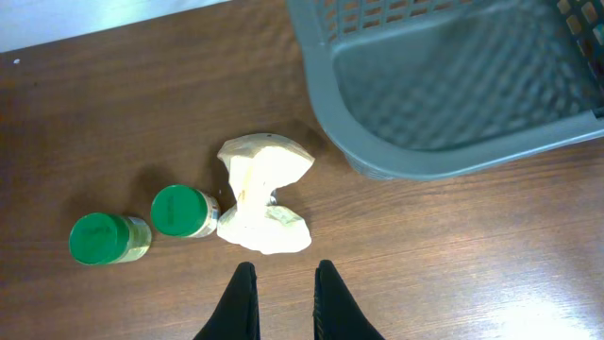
the surface at <59, 122> z-depth (inches) = 21
the surface at <59, 122> to the surface at <427, 175> straight line (inches) = 24
camera-to-surface at <217, 173> distance (inches) = 19
depth of the surface at <571, 76> (inches) = 18
Euclidean distance the surface at <115, 230> to the surface at <217, 173> (inches) = 6
the surface at <515, 297> depth from viewpoint (inches) = 16
closer: the surface at <289, 89> or the surface at <427, 175> = surface at <427, 175>
the surface at <571, 76> / the surface at <515, 297> distance (inches) = 13
